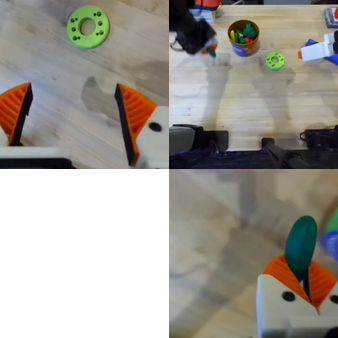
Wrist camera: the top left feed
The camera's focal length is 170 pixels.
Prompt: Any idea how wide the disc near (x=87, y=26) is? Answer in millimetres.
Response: 87 millimetres.

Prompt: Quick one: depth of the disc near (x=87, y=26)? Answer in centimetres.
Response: 37.6 centimetres.

